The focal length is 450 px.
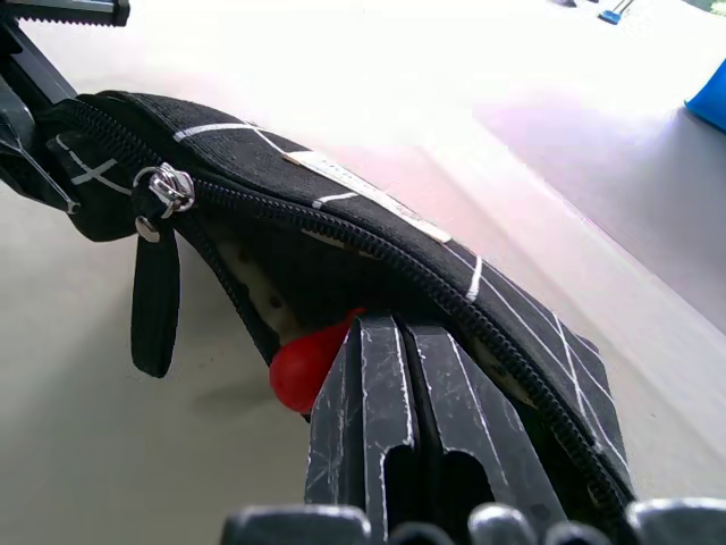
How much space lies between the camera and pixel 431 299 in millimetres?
94

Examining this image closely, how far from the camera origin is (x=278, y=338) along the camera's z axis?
13.0cm

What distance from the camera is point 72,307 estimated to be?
0.580 ft

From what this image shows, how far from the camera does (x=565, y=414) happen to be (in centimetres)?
8.3

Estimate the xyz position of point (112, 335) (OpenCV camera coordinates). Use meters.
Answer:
(-0.093, 0.024, 0.170)

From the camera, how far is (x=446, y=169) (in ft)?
0.857

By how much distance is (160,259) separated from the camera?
0.375 ft

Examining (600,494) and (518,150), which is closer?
(600,494)

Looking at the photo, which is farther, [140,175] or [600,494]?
[140,175]

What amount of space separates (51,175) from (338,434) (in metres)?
0.137

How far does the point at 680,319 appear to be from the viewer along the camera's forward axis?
21.2 centimetres

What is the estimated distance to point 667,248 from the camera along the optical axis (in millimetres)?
243

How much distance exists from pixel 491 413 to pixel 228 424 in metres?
0.111

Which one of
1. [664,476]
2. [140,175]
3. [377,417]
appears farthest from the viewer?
[664,476]

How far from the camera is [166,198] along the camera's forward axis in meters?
0.104

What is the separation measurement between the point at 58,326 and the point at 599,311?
0.766 feet

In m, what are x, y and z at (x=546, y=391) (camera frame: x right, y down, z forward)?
(0.036, 0.023, 0.085)

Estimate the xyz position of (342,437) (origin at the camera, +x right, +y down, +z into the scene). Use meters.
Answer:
(-0.002, 0.023, 0.061)

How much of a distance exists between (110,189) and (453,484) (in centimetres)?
14.2

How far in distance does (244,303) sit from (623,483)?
0.098 m

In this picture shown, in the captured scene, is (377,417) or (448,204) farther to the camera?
(448,204)

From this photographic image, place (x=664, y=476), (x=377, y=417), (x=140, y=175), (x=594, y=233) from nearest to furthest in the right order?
(x=377, y=417), (x=140, y=175), (x=664, y=476), (x=594, y=233)
